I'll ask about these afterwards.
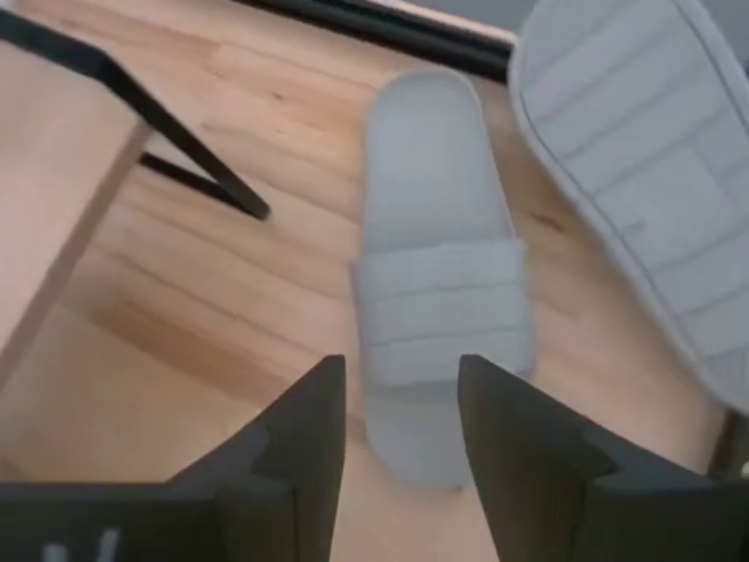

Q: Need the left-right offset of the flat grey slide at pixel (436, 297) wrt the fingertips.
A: From here, 28 millimetres right.
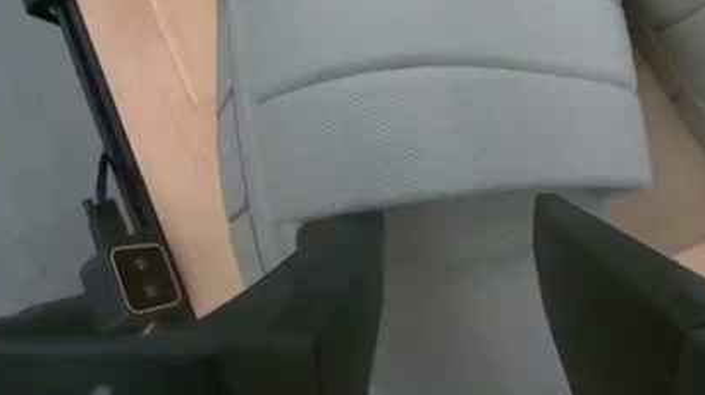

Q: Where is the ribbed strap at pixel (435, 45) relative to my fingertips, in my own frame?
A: 7 millimetres left, 32 millimetres up and 6 millimetres forward, gripper frame.
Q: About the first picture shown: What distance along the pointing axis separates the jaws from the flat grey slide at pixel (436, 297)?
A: 152 millimetres more.
